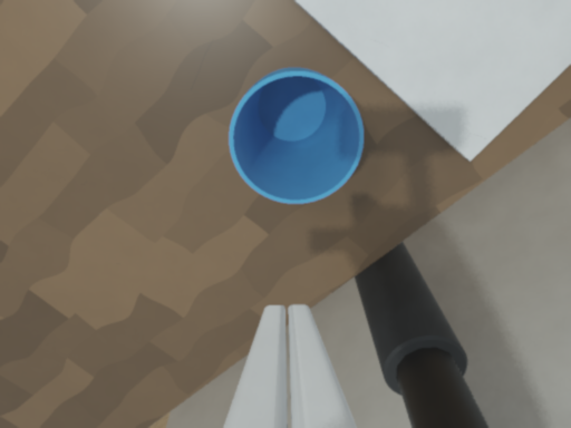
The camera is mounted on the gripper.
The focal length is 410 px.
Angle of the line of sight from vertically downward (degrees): 25
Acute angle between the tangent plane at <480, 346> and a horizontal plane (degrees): 90
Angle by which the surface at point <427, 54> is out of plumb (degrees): 90
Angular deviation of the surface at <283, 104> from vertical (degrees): 90
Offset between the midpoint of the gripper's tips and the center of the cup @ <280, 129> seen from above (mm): 9
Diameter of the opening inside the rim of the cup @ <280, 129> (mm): 74
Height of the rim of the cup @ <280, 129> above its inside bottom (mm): 109
